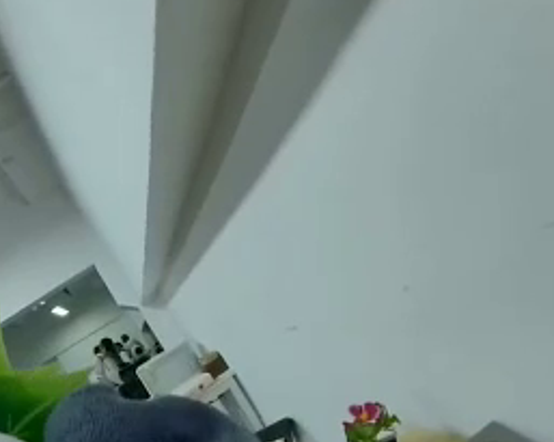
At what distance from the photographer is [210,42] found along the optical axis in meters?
0.501

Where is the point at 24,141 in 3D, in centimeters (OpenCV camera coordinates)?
(-195.1, -79.5, 218.4)

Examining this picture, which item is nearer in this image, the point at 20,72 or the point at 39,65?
the point at 39,65

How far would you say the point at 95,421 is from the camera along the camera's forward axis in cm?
6.6

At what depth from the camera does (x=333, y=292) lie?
720 millimetres

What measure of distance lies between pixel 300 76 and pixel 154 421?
51.3 centimetres

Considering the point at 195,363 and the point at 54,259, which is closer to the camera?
the point at 195,363

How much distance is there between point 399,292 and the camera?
22.21 inches

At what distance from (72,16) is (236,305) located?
1.060m

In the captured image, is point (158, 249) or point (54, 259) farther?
point (54, 259)

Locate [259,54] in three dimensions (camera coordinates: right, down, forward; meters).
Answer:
(-0.012, -0.263, 0.539)

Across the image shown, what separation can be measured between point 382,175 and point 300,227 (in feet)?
0.806

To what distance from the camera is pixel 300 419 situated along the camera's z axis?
4.177 ft

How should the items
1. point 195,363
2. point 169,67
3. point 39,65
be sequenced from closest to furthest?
point 169,67
point 39,65
point 195,363

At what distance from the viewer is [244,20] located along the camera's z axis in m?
0.513

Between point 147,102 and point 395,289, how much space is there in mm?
502

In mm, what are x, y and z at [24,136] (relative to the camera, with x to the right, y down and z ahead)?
(-1919, -820, 2152)

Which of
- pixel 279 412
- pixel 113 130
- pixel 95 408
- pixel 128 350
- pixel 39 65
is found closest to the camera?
pixel 95 408

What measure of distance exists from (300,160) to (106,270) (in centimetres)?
294.4

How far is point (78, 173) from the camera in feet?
5.256

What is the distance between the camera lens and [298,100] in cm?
53.9

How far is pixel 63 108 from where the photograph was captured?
102.4 cm

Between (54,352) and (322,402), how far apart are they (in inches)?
165.99
